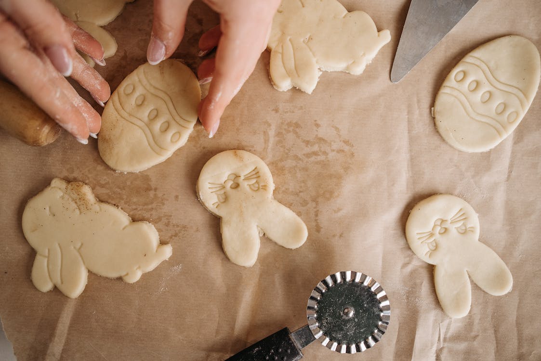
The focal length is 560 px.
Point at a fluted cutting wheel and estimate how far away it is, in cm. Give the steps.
Location: (348, 312)
Edges: (308, 317), (389, 306)
Size in the image = sqrt((389 - 308)^2 + (317 - 306)^2) = 82 px
True size ≈ 3.9 cm
Distance from the camera = focal length * true size / size in the image = 560 * 3.9 / 82 = 26.6 cm
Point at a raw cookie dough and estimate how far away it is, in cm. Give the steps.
Location: (86, 239)
Edges: (22, 223), (168, 258)
Size in the image = sqrt((168 - 22)^2 + (258 - 223)^2) = 150 px
True size ≈ 7.7 cm
Distance from the camera = focal length * true size / size in the image = 560 * 7.7 / 150 = 28.7 cm
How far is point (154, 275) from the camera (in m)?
0.291
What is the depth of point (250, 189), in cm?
28.9
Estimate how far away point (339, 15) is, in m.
0.295
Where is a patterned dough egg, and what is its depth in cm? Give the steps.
Location: (149, 115)
Edges: (111, 166), (186, 67)
Size in the image = sqrt((186 - 111)^2 + (166 - 67)^2) = 124 px
True size ≈ 6.4 cm
Distance from the camera = focal length * true size / size in the image = 560 * 6.4 / 124 = 28.9 cm
